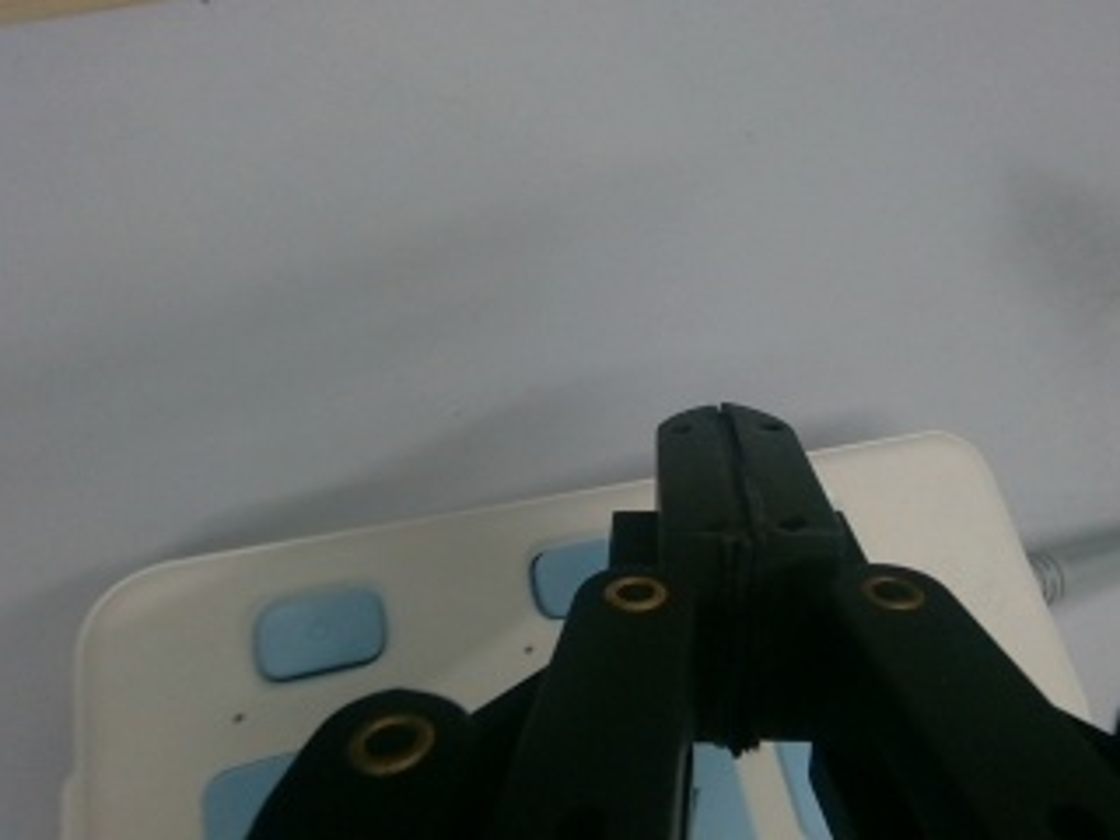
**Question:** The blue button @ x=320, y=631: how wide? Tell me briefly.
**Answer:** To fit around the blue button @ x=320, y=631, the fingers should spread 1.2 cm.

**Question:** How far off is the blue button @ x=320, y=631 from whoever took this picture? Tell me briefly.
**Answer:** Seen from the camera, the blue button @ x=320, y=631 lies at a depth of 11.4 cm.

